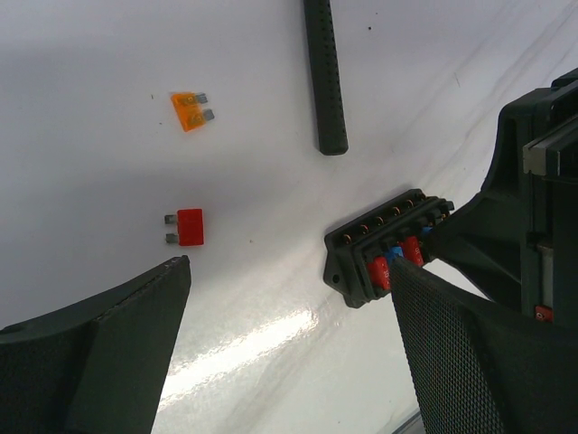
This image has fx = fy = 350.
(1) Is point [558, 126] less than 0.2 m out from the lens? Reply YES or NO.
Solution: YES.
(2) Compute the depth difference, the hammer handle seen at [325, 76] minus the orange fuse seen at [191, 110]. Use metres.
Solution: 0.035 m.
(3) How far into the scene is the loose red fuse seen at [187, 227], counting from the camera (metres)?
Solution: 0.181 m.
